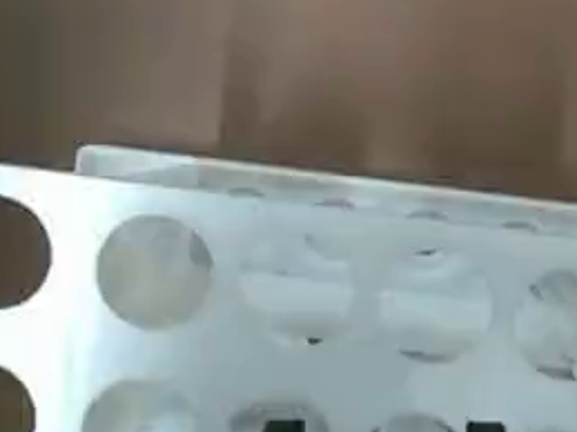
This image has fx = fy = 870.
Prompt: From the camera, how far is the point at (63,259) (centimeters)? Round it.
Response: 18 centimeters

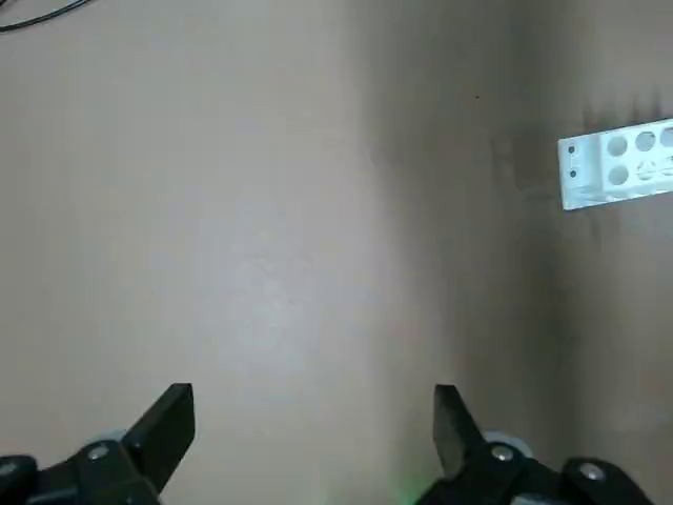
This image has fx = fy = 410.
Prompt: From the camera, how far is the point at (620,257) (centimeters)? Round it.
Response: 60 centimeters

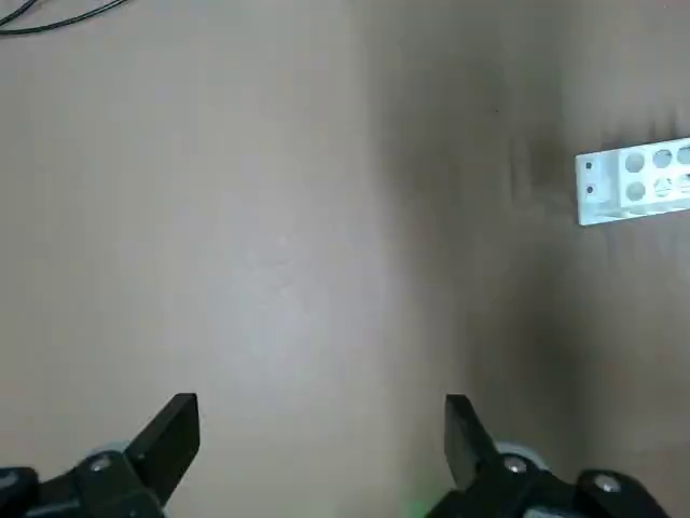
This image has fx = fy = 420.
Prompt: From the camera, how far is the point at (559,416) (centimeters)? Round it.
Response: 66 centimeters

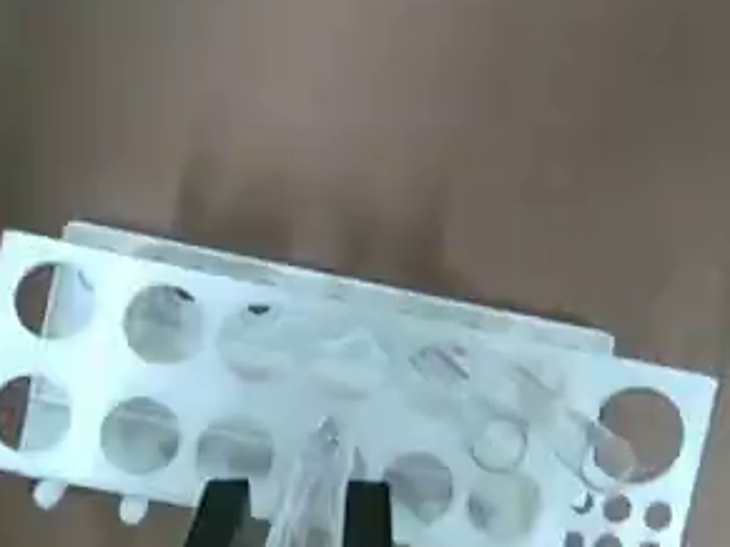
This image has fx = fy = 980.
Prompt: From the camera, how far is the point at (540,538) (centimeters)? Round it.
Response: 31 centimeters

